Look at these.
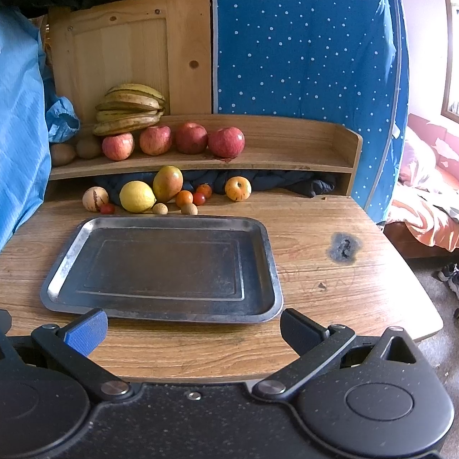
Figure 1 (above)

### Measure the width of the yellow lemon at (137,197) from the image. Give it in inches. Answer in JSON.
{"value_in": 2.3}

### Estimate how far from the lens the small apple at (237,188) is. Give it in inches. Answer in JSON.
{"value_in": 18.3}

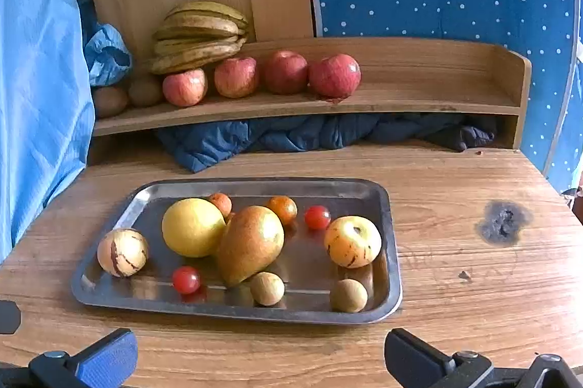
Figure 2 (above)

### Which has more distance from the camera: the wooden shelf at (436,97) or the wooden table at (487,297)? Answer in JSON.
{"value": "wooden shelf"}

